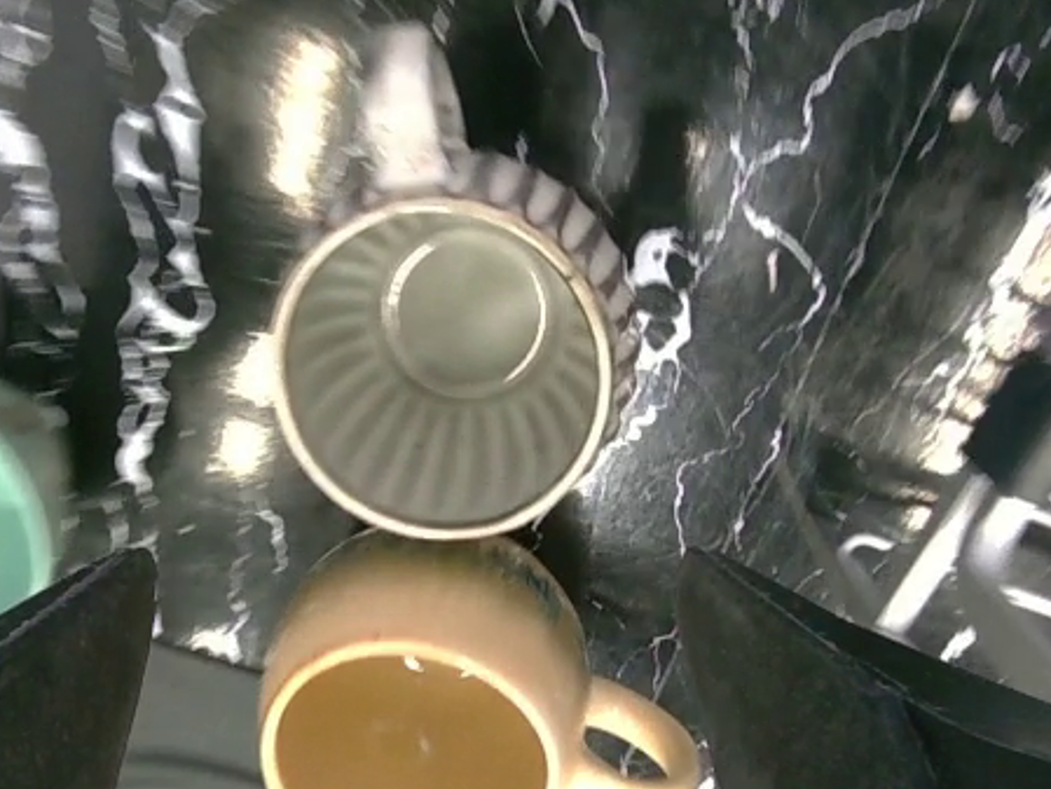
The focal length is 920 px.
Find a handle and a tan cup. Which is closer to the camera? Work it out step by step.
Handle: at (410, 129), depth ~ 21.2 cm
Tan cup: at (431, 701), depth ~ 31.3 cm
Comparison: 21.2 < 31.3
Closer to the camera: handle
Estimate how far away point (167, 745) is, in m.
0.382
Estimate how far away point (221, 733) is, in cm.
37.6
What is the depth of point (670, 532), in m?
0.314
